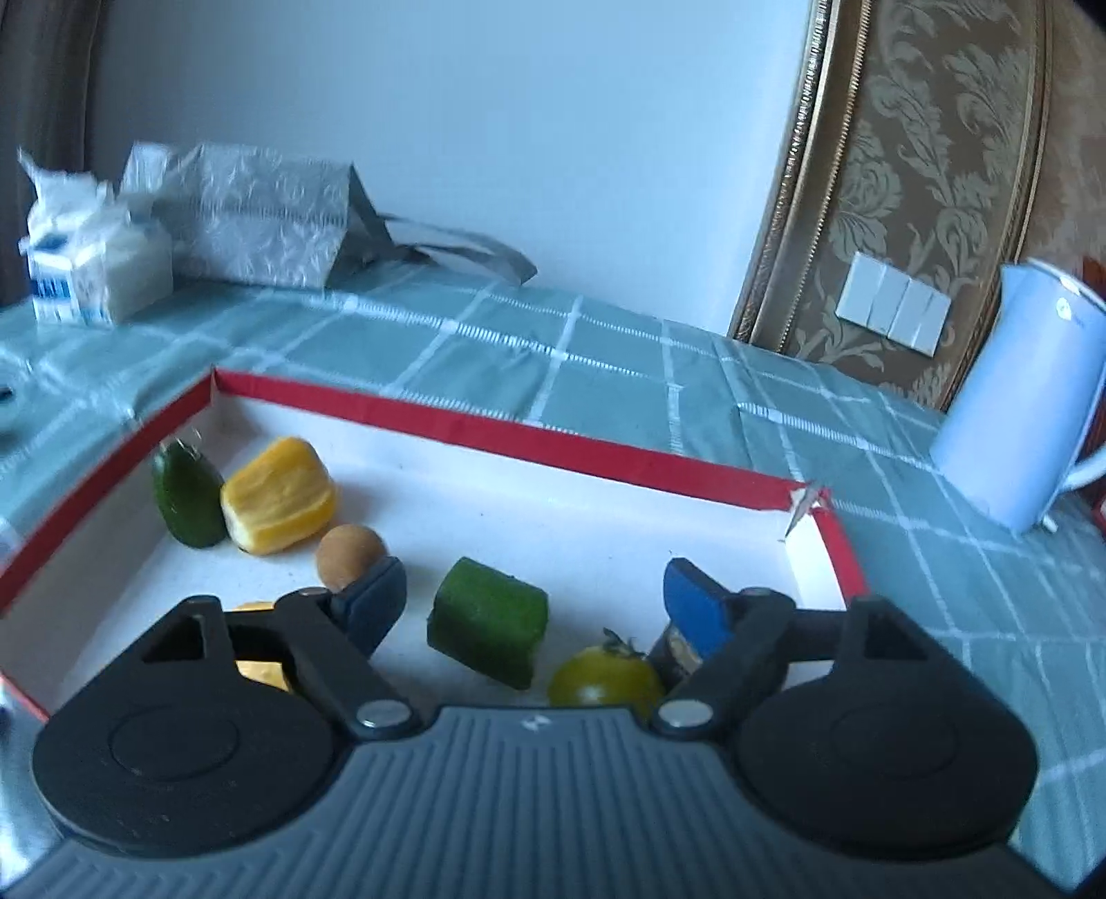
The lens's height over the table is 161 mm.
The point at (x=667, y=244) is 63 mm above the table.
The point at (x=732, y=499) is 22 mm above the table.
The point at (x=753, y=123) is 254 mm above the table.
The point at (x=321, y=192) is 92 mm above the table.
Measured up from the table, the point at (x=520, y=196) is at 78 mm.
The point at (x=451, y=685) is 0 mm above the table.
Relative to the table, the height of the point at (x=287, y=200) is 82 mm.
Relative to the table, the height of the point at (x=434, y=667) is 0 mm.
